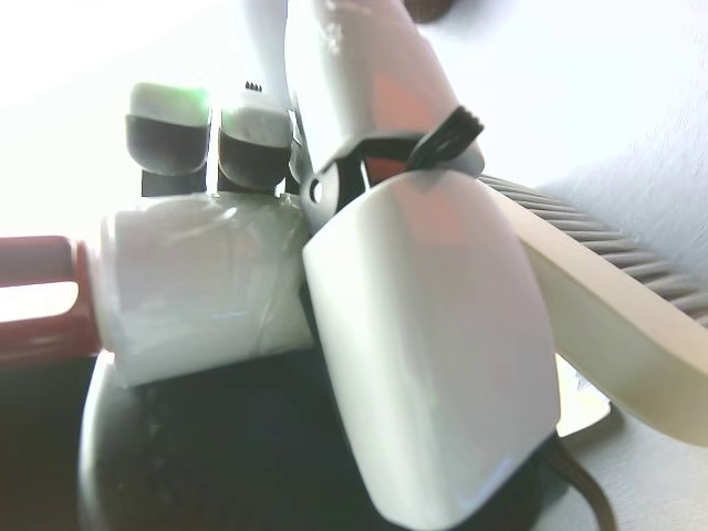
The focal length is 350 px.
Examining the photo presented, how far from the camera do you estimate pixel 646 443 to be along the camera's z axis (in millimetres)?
190

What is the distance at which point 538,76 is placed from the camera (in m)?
0.21

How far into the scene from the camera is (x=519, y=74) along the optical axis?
215 millimetres

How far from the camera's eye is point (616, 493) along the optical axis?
0.698ft

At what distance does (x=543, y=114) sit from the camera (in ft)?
0.67

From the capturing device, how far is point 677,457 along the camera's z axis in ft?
0.58

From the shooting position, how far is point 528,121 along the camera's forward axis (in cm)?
21.4

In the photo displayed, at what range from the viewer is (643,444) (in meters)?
0.19

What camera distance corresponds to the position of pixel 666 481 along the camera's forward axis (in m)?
0.18
